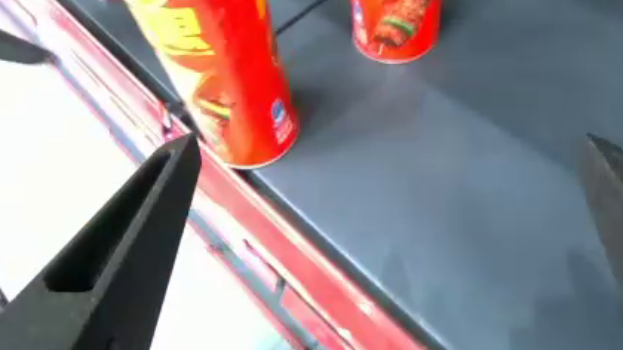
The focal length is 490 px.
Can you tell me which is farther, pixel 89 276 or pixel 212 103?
pixel 212 103

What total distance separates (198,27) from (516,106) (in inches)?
8.81

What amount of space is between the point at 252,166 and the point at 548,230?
18.9 cm

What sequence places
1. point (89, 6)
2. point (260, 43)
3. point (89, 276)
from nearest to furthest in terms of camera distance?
point (89, 276) < point (260, 43) < point (89, 6)

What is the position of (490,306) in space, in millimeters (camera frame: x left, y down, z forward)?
(-99, 73, 265)

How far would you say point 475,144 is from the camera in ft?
1.05

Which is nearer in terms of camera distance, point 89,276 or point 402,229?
point 89,276

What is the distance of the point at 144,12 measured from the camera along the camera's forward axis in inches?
8.65

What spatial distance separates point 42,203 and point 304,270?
54.33 inches

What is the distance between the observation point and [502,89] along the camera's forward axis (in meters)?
0.34

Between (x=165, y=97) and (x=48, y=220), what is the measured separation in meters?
1.22

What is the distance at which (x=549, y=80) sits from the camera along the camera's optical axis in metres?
0.34

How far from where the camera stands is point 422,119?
33.7 cm

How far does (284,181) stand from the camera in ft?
1.06

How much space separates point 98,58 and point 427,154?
29.7cm

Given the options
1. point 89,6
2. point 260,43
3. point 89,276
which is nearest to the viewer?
point 89,276

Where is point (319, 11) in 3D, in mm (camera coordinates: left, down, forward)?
(-7, -138, 411)

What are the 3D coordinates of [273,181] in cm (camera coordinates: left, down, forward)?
(2.5, 0.5, 32.5)

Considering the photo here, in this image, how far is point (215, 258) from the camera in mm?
1270

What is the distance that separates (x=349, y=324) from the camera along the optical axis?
0.967 feet

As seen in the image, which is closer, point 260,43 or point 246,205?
point 260,43

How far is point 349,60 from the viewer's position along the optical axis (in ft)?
1.23

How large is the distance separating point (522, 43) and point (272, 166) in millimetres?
212
